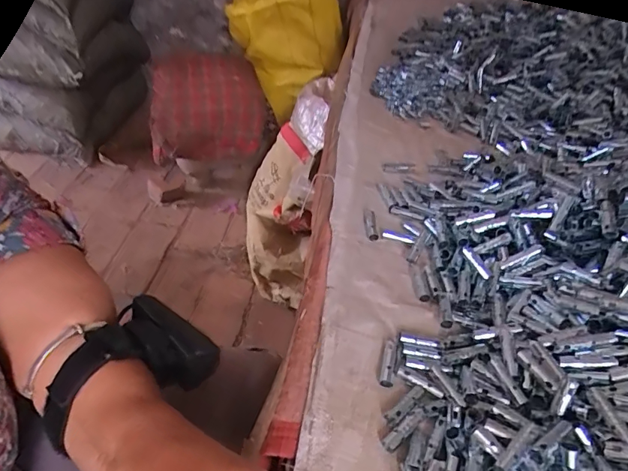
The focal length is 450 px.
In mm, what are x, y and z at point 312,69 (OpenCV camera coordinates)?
(-3, -355, 969)

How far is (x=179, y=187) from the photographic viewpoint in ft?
3.742

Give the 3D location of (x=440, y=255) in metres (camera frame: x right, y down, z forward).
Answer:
(0.129, 0.020, 0.460)

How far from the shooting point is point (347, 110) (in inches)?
26.18

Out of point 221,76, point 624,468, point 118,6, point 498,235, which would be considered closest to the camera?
point 624,468

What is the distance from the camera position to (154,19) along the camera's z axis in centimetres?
122.0

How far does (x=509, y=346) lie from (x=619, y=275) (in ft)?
0.364

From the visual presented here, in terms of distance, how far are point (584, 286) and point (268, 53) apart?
0.833m

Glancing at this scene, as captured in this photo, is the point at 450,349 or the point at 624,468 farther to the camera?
the point at 450,349

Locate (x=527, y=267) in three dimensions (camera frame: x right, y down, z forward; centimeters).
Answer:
(20.3, 3.0, 43.0)

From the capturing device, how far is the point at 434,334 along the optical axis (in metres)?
0.397

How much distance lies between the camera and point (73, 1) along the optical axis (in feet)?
3.221

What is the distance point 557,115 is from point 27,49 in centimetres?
104.1

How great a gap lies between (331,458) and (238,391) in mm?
112

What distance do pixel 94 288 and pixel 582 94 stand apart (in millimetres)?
674

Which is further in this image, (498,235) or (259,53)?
(259,53)

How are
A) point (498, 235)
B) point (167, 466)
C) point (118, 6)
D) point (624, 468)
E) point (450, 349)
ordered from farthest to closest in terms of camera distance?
point (118, 6) > point (498, 235) > point (450, 349) > point (624, 468) > point (167, 466)

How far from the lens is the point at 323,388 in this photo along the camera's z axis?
1.144 ft

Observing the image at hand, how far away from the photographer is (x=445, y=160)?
0.588m

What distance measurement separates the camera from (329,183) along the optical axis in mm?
530

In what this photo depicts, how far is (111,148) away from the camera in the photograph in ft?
3.887

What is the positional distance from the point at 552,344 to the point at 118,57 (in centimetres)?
120.2

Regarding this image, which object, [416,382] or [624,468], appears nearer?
[624,468]
